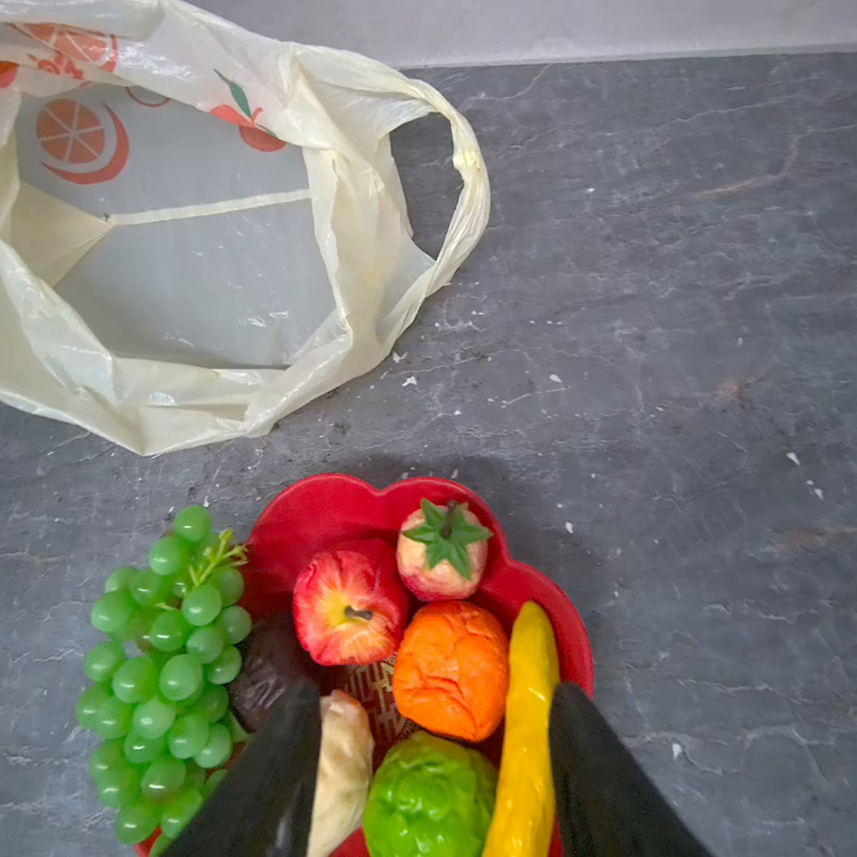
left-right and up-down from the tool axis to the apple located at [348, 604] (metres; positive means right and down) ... (-0.045, +0.107)
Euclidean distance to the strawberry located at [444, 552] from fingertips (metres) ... 0.155
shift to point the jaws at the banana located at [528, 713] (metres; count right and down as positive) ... (+0.046, +0.129)
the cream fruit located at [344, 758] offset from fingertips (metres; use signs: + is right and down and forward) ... (-0.043, +0.155, +0.082)
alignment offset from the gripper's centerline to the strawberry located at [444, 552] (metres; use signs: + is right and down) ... (+0.007, +0.078)
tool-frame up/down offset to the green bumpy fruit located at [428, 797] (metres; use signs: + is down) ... +0.154
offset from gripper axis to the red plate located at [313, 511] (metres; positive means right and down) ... (-0.077, +0.101)
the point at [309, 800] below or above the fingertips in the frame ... below
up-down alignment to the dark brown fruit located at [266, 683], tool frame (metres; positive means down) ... +0.144
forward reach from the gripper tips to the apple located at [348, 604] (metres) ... 0.129
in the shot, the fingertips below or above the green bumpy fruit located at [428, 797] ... above
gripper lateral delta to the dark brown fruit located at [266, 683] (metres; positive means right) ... -0.089
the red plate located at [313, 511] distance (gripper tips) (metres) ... 0.236
